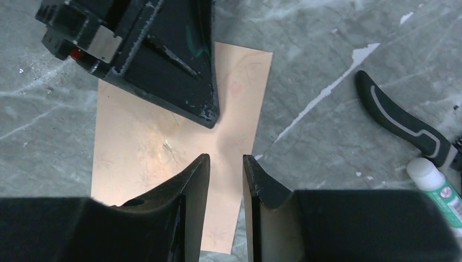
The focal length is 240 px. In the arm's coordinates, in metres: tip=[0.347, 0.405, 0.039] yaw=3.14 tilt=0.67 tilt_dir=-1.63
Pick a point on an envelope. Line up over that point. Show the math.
Envelope: pixel (150, 142)
Spot straight below the gripper: (226, 148)
Offset right in the image ≈ -0.055 m
Offset up in the image ≈ 0.005 m
Image right, in the arm's axes = (cos(yaw), sin(yaw)) = (cos(3.14), sin(3.14)) = (-1.000, 0.002)
Image up, in the arm's axes = (-sin(yaw), cos(yaw)) = (-0.002, -1.000)
Move = offset right × image right + offset up × image up = -0.055 × (-1.000, 0.002) + 0.005 × (-0.002, -1.000) = (0.055, -0.005) m
Target = tip + move = (0.347, 0.405) + (0.055, -0.005) = (0.402, 0.400) m
Length of the move = √(0.055² + (-0.005)²) = 0.055 m
Lined up before the move (within 0.02 m)? 0.055 ≥ 0.02, so no
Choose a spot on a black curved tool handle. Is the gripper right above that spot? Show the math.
Black curved tool handle: pixel (389, 114)
Spot straight below the gripper: (226, 148)
Offset right in the image ≈ 0.117 m
Offset up in the image ≈ 0.025 m
Image right, in the arm's axes = (cos(yaw), sin(yaw)) = (cos(3.14), sin(3.14)) = (-1.000, 0.002)
Image up, in the arm's axes = (-sin(yaw), cos(yaw)) = (-0.002, -1.000)
Move = offset right × image right + offset up × image up = 0.117 × (-1.000, 0.002) + 0.025 × (-0.002, -1.000) = (-0.117, -0.025) m
Target = tip + move = (0.347, 0.405) + (-0.117, -0.025) = (0.230, 0.380) m
Length of the move = √((-0.117)² + (-0.025)²) = 0.120 m
Lined up (within 0.02 m)? 0.120 ≥ 0.02, so no
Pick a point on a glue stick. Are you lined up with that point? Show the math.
Glue stick: pixel (432, 183)
Spot straight below the gripper: (226, 148)
Offset right in the image ≈ 0.154 m
Offset up in the image ≈ -0.026 m
Image right, in the arm's axes = (cos(yaw), sin(yaw)) = (cos(3.14), sin(3.14)) = (-1.000, 0.002)
Image up, in the arm's axes = (-sin(yaw), cos(yaw)) = (-0.002, -1.000)
Move = offset right × image right + offset up × image up = 0.154 × (-1.000, 0.002) + (-0.026) × (-0.002, -1.000) = (-0.154, 0.026) m
Target = tip + move = (0.347, 0.405) + (-0.154, 0.026) = (0.193, 0.431) m
Length of the move = √((-0.154)² + 0.026²) = 0.156 m
Lined up (within 0.02 m)? 0.156 ≥ 0.02, so no
